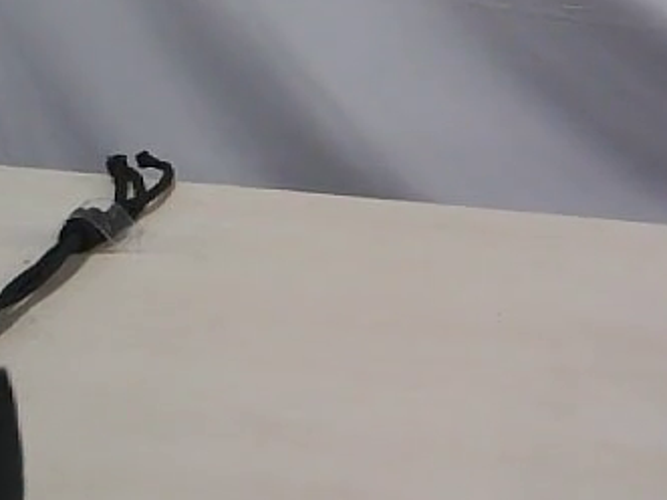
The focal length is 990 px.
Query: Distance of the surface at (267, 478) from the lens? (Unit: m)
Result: 0.447
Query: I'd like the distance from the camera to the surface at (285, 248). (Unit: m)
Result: 0.659
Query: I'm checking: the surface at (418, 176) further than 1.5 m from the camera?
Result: no
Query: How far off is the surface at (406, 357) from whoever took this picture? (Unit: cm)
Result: 53.6
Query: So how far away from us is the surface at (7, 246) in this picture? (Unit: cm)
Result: 66.3
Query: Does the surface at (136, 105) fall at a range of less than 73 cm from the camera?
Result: no
